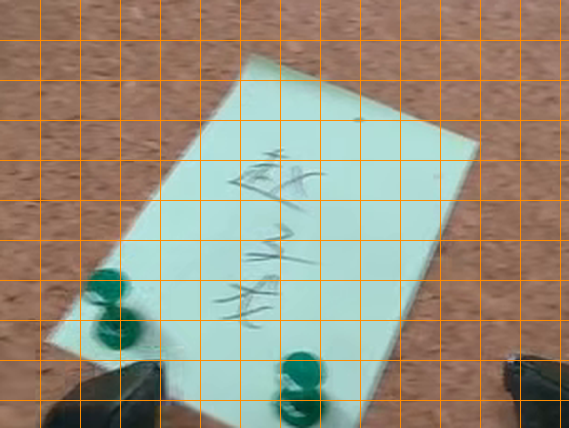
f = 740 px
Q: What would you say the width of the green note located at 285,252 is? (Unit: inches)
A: 2.0
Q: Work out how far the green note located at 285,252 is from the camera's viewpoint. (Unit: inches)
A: 5.2
